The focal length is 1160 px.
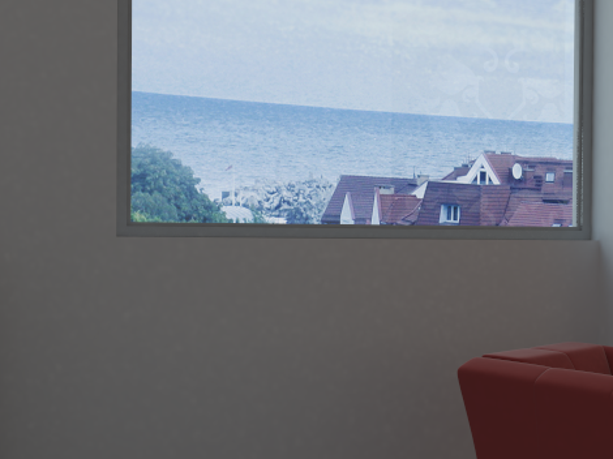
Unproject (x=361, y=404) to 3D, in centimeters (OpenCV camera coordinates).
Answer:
(27, 85, 557)

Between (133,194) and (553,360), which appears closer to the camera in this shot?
(553,360)

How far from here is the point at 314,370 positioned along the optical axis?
5.52m

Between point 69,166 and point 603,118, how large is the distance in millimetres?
2626

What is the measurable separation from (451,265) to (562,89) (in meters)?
1.11

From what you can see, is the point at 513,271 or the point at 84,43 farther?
the point at 513,271

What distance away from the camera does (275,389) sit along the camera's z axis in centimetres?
549

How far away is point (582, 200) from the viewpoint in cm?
590

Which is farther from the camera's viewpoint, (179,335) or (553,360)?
(179,335)

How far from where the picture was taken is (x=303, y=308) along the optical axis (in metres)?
5.51

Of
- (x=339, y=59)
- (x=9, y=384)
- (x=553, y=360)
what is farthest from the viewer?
(x=339, y=59)

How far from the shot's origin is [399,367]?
5606mm

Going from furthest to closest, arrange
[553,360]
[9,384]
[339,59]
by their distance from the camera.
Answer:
[339,59] > [9,384] > [553,360]

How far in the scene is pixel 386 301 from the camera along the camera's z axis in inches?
220

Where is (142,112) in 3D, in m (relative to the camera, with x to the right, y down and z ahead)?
(-0.77, -0.55, 5.51)

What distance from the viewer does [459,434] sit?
223 inches

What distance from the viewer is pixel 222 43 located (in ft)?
18.3

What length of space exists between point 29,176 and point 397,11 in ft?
6.39

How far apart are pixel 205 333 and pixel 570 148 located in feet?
6.91

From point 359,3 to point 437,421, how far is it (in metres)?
2.09

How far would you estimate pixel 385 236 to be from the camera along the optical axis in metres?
5.70

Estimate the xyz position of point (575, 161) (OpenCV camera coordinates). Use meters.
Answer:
(1.39, -0.35, 5.92)

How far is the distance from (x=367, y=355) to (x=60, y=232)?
5.07 feet
